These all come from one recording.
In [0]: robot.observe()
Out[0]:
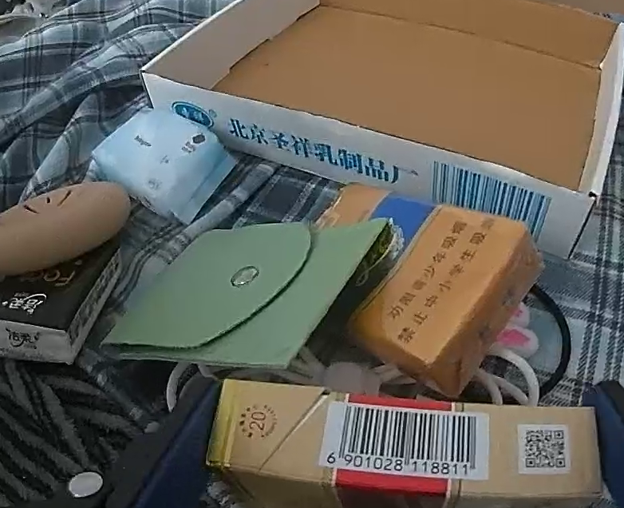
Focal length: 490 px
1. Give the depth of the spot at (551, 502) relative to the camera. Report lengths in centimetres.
Roughly 8.7 cm.
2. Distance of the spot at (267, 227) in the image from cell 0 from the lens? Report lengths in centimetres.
Roughly 18.9 cm.
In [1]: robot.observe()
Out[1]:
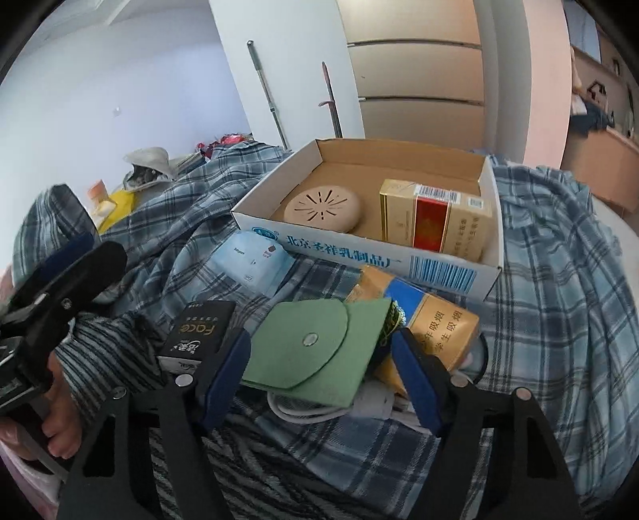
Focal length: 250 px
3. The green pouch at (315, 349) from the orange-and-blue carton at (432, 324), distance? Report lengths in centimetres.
Roughly 6.0 cm.
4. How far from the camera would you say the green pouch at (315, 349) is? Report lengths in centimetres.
Roughly 12.2 cm.
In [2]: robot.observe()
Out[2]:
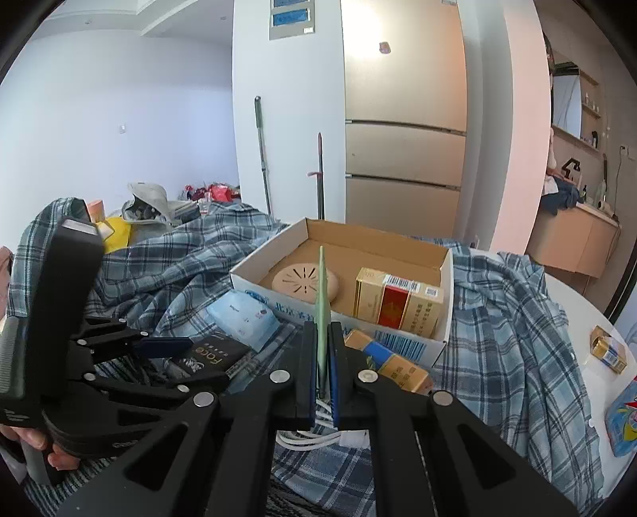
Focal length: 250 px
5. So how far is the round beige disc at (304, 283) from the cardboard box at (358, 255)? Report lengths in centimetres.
Roughly 12.1 cm.
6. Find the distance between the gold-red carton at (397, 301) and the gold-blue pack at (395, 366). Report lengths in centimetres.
Roughly 8.1 cm.
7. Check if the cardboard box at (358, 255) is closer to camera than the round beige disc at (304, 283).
No.
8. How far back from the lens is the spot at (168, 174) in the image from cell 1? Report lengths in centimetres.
Roughly 37.7 cm.
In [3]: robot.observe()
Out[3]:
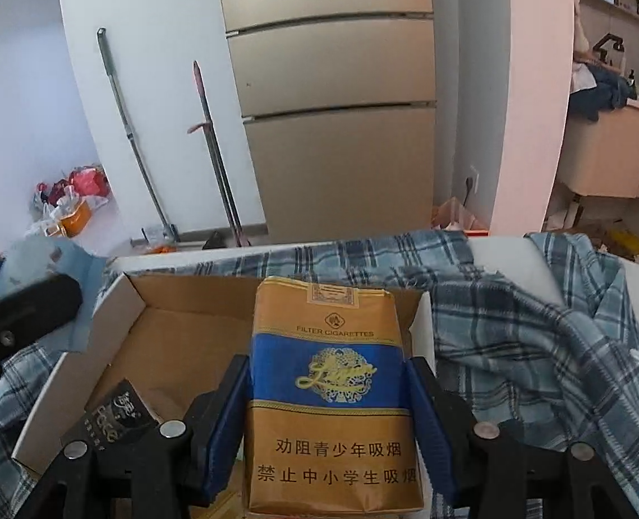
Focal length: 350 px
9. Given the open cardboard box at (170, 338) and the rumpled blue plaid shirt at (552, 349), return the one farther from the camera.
The open cardboard box.
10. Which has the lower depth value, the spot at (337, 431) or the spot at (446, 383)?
The spot at (337, 431).
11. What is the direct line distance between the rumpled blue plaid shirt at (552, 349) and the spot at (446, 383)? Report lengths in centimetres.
Roughly 7.3 cm.
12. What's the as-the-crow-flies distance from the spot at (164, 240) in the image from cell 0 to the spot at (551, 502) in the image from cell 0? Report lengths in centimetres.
Roughly 18.6 cm.
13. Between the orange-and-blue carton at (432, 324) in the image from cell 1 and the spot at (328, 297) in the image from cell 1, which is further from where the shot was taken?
The spot at (328, 297) in the image from cell 1.
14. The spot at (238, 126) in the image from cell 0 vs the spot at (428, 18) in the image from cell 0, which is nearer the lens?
The spot at (238, 126) in the image from cell 0.
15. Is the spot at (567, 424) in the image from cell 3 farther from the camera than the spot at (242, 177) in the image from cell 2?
No.
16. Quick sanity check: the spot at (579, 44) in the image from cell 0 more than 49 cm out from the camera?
No.
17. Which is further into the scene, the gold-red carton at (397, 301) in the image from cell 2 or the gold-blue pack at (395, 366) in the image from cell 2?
The gold-red carton.
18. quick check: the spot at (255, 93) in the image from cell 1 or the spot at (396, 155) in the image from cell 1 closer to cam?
The spot at (396, 155) in the image from cell 1.
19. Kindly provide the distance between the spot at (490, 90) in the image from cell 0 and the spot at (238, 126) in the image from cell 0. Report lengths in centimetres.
Roughly 14.9 cm.
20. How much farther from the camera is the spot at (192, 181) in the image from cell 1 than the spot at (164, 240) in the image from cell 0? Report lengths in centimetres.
12.8 cm.
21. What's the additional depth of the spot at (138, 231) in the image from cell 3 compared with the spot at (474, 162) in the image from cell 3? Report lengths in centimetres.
Roughly 50.4 cm.
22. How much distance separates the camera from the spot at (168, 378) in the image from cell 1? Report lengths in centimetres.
Roughly 13.9 cm.
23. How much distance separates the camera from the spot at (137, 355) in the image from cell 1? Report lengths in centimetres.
Roughly 14.4 cm.
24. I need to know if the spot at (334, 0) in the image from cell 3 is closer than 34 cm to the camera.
No.
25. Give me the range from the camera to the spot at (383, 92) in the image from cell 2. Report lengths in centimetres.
Roughly 78.8 cm.
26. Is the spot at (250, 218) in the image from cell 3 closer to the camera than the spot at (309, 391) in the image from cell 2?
No.
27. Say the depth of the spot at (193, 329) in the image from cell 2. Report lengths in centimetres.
Roughly 24.9 cm.
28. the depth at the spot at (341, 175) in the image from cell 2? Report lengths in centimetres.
Roughly 153.2 cm.
